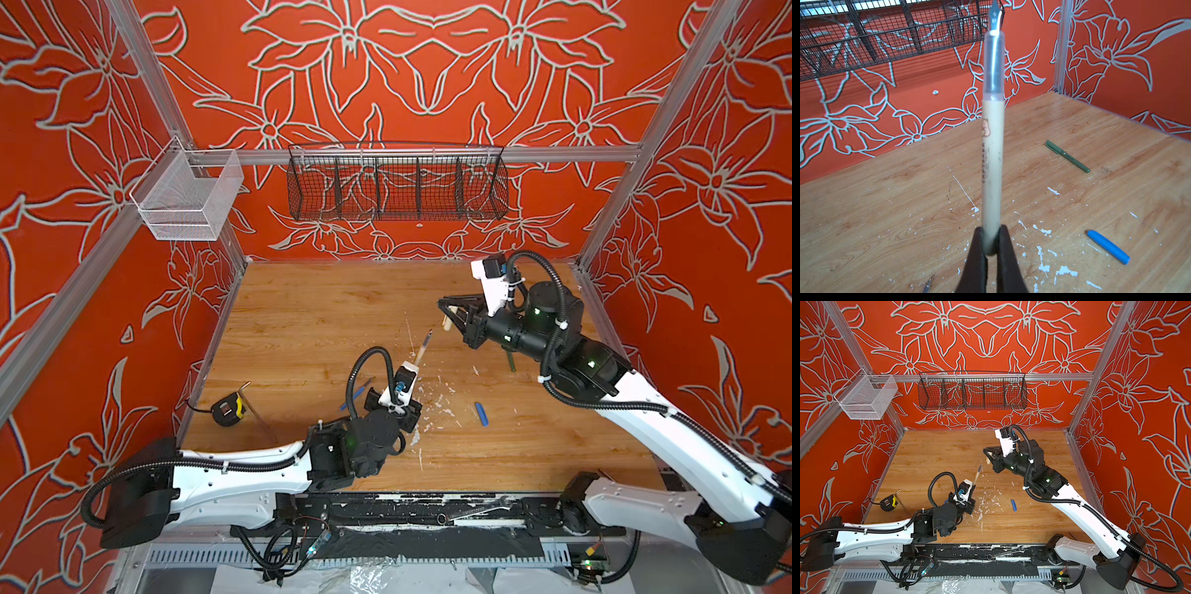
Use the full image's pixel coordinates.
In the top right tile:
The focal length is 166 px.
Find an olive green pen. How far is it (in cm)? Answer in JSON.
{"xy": [1067, 156], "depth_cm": 43.1}
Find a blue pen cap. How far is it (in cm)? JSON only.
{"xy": [1108, 246], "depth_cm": 26.2}
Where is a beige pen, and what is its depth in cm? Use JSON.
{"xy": [993, 157], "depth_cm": 7.5}
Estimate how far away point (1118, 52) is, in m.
0.564
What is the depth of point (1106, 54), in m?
0.599
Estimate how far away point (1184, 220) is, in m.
0.284
